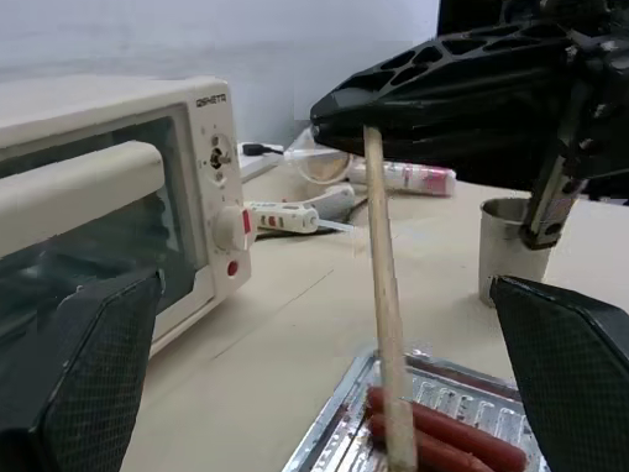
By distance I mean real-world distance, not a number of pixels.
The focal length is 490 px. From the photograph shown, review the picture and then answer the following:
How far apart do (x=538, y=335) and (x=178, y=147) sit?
259 mm

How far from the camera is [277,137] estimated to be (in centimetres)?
88.0

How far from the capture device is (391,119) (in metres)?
0.133

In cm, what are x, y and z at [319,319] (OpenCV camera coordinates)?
(0.4, 7.1, 40.9)

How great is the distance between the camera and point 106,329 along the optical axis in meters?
0.070

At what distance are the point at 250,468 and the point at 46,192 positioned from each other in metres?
0.179

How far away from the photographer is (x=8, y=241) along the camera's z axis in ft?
0.593

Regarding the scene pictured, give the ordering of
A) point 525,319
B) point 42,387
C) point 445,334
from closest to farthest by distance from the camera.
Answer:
point 42,387
point 525,319
point 445,334

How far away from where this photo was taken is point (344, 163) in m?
0.624

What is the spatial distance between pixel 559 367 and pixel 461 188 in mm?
673

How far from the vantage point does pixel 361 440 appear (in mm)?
277

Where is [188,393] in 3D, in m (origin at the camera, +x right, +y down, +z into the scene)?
(-0.088, 0.110, 0.328)

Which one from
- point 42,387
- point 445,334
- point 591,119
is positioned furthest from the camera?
point 445,334

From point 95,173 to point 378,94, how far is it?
0.140m

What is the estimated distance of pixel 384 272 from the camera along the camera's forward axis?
0.123 metres

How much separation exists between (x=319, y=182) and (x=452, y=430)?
422mm

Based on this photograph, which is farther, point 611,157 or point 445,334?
point 445,334

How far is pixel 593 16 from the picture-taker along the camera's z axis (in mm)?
153

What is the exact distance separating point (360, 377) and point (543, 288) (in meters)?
0.258

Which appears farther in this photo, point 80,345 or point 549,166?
point 549,166

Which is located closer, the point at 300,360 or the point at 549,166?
the point at 549,166

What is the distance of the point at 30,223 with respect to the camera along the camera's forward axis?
0.612ft

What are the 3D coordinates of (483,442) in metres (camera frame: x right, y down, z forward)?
(0.091, 0.112, 0.259)
